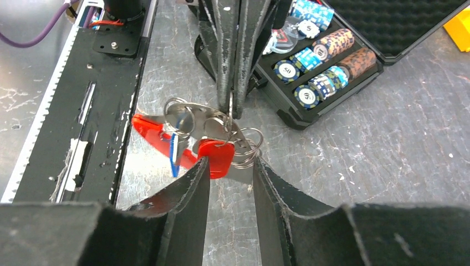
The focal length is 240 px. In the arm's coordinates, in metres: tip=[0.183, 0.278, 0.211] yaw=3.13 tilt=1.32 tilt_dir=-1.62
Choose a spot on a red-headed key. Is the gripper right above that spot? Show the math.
Red-headed key: at (219, 152)
Spot straight below the gripper: (230, 161)
Gap right in the image ≈ -0.008 m
Gap up in the image ≈ 0.003 m
Image right, in the arm's axes = (cos(yaw), sin(yaw)) = (cos(3.13), sin(3.13)) = (-1.000, 0.012)
Image up, in the arm's axes = (-sin(yaw), cos(yaw)) = (-0.012, -1.000)
Move = gap right × image right + gap up × image up = -0.008 × (-1.000, 0.012) + 0.003 × (-0.012, -1.000) = (0.008, -0.003) m
Goal = tip + move = (0.183, 0.278) + (0.008, -0.003) = (0.191, 0.275) m
Length of the move = √(0.008² + (-0.003)²) = 0.009 m
Lined up (within 0.02 m)? 0.009 < 0.02, so yes
